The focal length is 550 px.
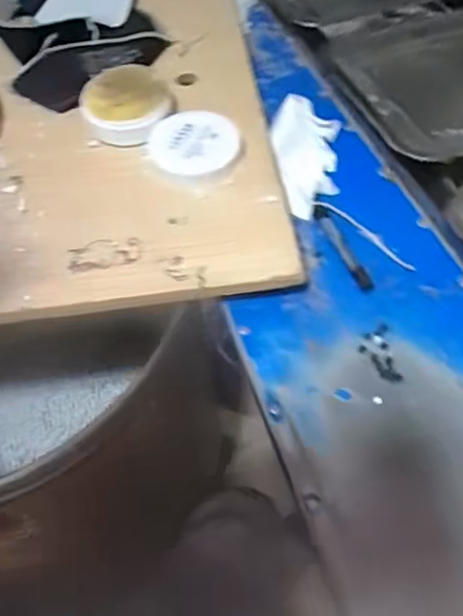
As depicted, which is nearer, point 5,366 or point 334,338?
point 334,338

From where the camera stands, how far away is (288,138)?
0.66 metres

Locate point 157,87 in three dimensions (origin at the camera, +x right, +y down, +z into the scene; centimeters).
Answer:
(-8.8, -25.9, 63.5)

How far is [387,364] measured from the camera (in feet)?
1.73

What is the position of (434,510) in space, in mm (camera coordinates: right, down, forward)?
(152, 151, 434)

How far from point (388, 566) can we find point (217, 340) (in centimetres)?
65.5

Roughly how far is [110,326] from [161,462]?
0.30 m

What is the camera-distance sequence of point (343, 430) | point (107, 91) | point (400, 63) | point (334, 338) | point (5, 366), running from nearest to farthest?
point (343, 430) < point (334, 338) < point (107, 91) < point (400, 63) < point (5, 366)

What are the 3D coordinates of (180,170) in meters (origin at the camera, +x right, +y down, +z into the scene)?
(-0.055, -0.148, 0.589)

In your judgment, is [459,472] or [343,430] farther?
[343,430]

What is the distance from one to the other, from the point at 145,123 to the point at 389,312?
0.34m

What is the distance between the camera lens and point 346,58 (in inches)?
28.70

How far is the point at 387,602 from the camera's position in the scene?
0.43 meters

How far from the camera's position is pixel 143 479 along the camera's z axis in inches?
45.39

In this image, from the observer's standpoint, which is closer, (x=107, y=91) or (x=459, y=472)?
(x=459, y=472)

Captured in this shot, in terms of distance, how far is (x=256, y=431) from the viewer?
1112 millimetres

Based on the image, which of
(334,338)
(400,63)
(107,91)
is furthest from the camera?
(400,63)

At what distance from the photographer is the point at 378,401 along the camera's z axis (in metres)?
0.51

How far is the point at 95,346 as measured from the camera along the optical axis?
1.08 meters

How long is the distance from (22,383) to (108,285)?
0.66 metres

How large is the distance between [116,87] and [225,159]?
0.17 metres

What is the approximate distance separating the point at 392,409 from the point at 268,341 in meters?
0.13

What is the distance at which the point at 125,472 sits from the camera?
115.6 centimetres
